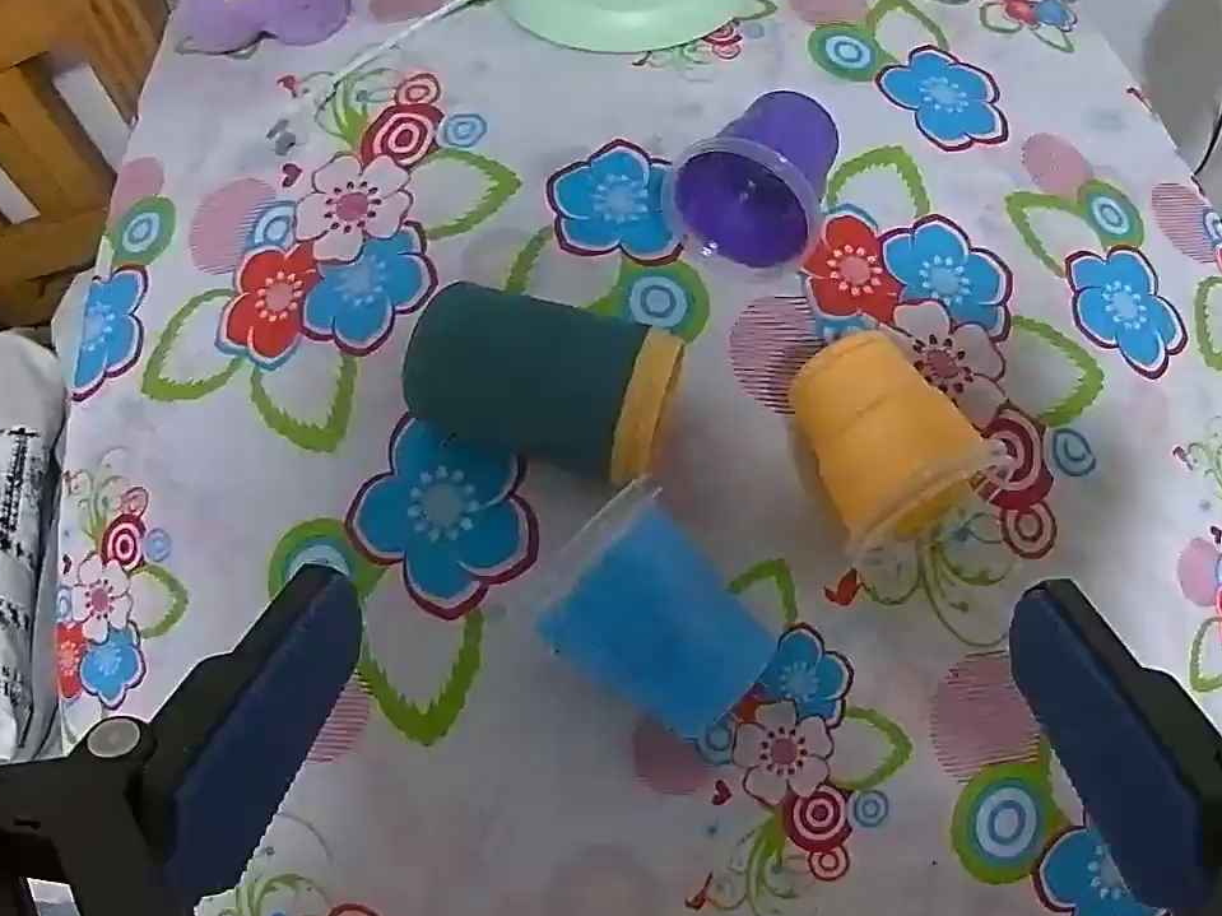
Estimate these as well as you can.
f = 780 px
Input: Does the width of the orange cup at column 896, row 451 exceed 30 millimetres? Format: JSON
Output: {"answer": true}
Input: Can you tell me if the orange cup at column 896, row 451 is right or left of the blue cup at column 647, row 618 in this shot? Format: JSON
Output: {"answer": "right"}
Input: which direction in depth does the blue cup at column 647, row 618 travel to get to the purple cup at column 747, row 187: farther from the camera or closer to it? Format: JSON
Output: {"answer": "farther"}
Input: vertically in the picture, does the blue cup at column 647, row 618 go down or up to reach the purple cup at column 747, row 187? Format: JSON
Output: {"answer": "up"}
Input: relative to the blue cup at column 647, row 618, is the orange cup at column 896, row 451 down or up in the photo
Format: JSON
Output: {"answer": "up"}
